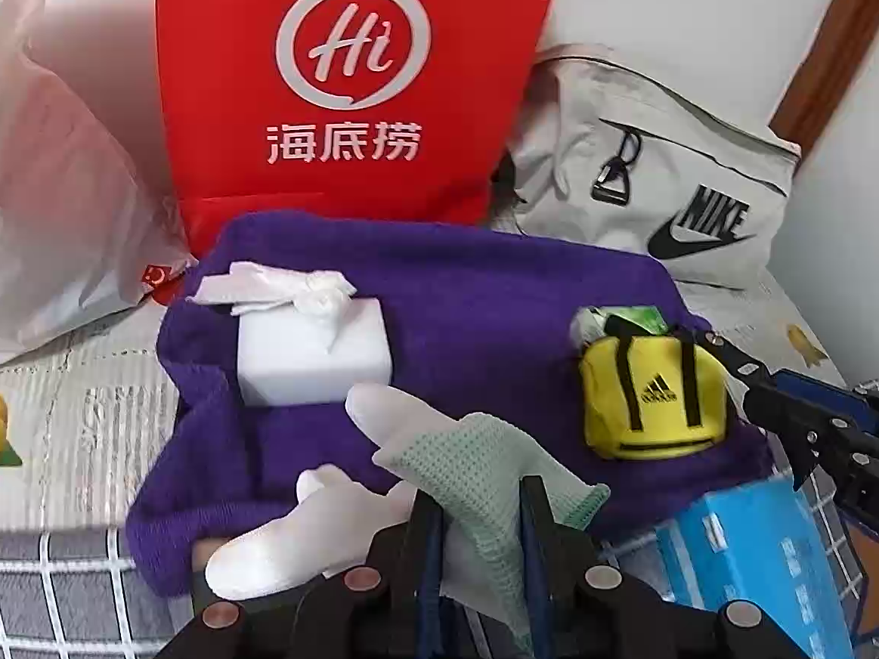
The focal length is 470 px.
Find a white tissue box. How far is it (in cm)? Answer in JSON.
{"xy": [314, 354], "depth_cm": 22.4}
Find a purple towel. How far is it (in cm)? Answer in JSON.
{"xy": [487, 293], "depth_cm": 32.5}
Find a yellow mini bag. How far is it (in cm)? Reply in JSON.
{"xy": [650, 399], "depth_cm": 27.7}
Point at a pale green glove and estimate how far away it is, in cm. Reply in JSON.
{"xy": [487, 459], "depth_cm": 11.1}
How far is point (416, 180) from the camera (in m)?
0.294
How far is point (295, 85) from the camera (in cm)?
21.0
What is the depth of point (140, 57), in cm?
20.5
